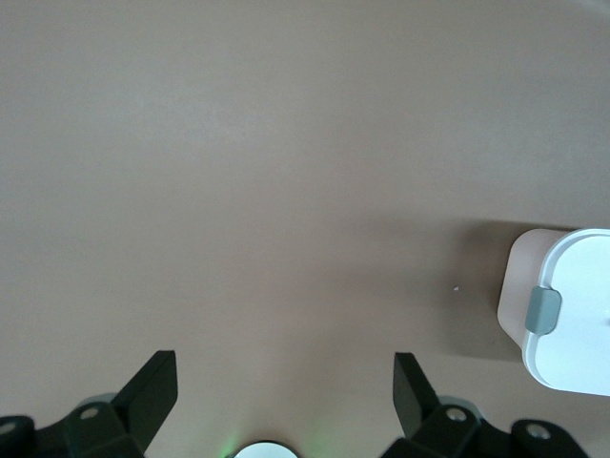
<question>Which object has the greater depth, the box at (561, 324) or point (203, 217)? Use a full sentence.</question>
<answer>Measured from the camera, the farther of the box at (561, 324) and point (203, 217) is point (203, 217).</answer>
<question>What's the z-distance of point (498, 57) from the camera? Use a full sentence.</question>
<answer>The range from the camera to point (498, 57) is 23.1 in.</answer>
<question>What is the depth value of point (515, 143)? Use a full sentence.</question>
<answer>Relative to the camera, point (515, 143) sits at a depth of 24.1 in.</answer>
<question>How far away from the viewer does point (55, 44) sit? Use a full sentence.</question>
<answer>The distance from the camera to point (55, 44) is 23.1 in.</answer>
<question>Let me know the depth of point (451, 202). Use a full sentence.</question>
<answer>The camera sees point (451, 202) at a depth of 24.8 in.</answer>
